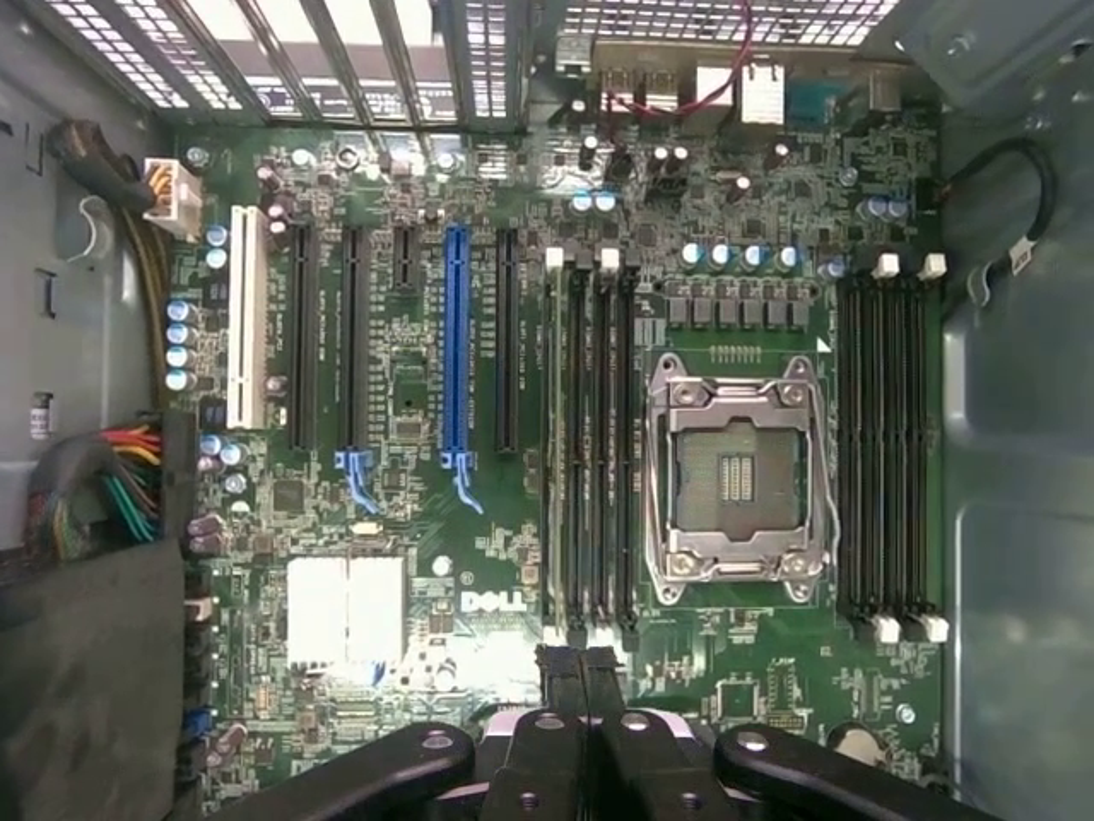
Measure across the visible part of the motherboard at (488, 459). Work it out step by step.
True size ≈ 30.3 cm
Edges: (201, 467), (939, 448)
Size in pixels = √((939 - 201)² + (467 - 448)²) = 738 px
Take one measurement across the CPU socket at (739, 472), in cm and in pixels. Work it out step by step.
True size ≈ 8.3 cm
Edges: (737, 378), (742, 580)
Size in pixels = √((742 - 737)² + (580 - 378)²) = 202 px
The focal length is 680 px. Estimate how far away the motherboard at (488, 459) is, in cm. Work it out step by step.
Distance = focal length · true size / size in pixels = 680 · 30.3 / 738 = 27.9 cm
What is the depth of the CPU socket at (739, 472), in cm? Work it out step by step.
Distance = focal length · true size / size in pixels = 680 · 8.3 / 202 = 27.9 cm
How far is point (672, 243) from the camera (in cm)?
28.3
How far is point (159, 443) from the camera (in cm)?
24.6
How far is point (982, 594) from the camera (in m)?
0.266
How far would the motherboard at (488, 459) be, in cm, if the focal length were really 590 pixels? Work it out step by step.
Distance = focal length · true size / size in pixels = 590 · 30.3 / 738 = 24.2 cm
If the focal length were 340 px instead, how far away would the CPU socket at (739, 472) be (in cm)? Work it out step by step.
Distance = focal length · true size / size in pixels = 340 · 8.3 / 202 = 14.0 cm
